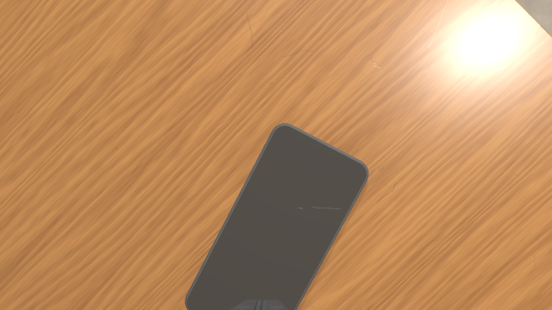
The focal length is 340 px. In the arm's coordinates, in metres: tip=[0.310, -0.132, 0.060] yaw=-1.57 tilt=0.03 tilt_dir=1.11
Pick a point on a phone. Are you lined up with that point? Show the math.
Phone: at (279, 223)
Going straight down, the gripper lands at: (278, 228)
Offset right in the picture ≈ 0.002 m
Offset up in the picture ≈ 0.003 m
Picture right, in the arm's axes = (cos(yaw), sin(yaw)) = (cos(-1.57), sin(-1.57)) = (0.001, -1.000)
Picture up, in the arm's axes = (-sin(yaw), cos(yaw)) = (1.000, 0.001)
Move = offset right × picture right + offset up × picture up = 0.002 × (0.001, -1.000) + 0.003 × (1.000, 0.001) = (0.003, -0.002) m
Goal = tip + move = (0.310, -0.132) + (0.003, -0.002) = (0.313, -0.134) m
Distance to move = √(0.003² + (-0.002)²) = 0.004 m
Lined up (within 0.02 m)? 0.004 < 0.02, so yes
